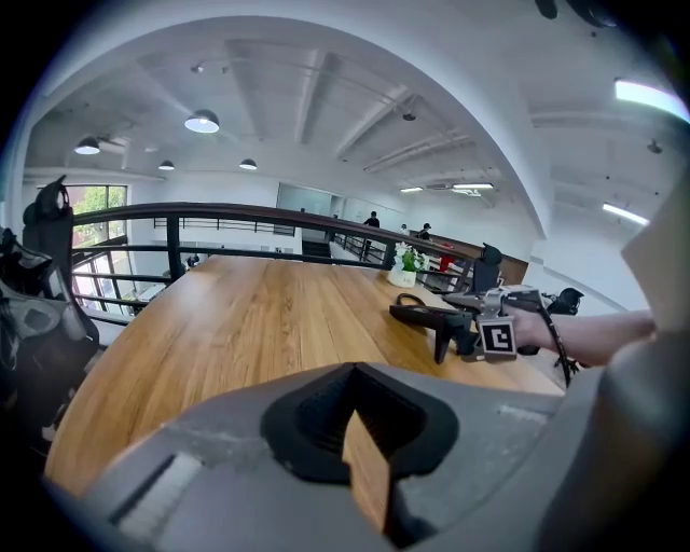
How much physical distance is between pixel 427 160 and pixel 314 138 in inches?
141.14

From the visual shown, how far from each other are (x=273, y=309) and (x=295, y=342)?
0.12 metres

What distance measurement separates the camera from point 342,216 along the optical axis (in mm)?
5896

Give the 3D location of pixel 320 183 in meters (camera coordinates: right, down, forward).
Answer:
(-0.980, -3.470, 5.389)

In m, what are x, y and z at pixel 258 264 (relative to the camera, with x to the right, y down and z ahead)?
(-0.359, -0.057, 0.603)

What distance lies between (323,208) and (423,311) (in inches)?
246.13

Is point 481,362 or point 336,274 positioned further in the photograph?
point 336,274

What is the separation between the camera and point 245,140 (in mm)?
3765

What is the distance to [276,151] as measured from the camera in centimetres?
437.3

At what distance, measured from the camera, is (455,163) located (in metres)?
3.38

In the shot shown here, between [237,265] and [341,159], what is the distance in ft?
21.25

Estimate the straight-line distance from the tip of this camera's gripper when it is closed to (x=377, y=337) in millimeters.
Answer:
261

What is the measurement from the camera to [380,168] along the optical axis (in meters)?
5.30

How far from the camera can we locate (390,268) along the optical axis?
1.01m

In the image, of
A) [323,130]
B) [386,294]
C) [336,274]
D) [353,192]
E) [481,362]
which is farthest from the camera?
[353,192]

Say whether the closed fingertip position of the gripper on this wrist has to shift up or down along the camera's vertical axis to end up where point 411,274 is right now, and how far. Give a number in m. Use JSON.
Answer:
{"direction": "up", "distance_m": 0.073}

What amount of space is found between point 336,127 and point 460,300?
5386mm

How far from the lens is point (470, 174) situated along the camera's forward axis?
11.232 feet

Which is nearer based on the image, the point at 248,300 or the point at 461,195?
the point at 248,300

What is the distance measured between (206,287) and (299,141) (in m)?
6.15

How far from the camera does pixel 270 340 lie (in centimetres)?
27.2

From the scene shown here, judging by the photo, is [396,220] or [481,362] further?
[396,220]

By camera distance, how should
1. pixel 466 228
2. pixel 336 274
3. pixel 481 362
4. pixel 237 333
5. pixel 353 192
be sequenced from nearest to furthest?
1. pixel 237 333
2. pixel 481 362
3. pixel 336 274
4. pixel 466 228
5. pixel 353 192

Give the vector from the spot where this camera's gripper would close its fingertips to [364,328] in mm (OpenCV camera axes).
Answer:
(33, 65, 267)

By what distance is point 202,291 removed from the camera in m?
0.34

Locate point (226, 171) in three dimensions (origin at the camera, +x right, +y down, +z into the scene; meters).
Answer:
(-3.980, -3.534, 4.052)

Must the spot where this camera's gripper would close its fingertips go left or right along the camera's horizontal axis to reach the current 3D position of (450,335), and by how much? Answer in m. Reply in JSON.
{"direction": "right", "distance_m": 0.211}
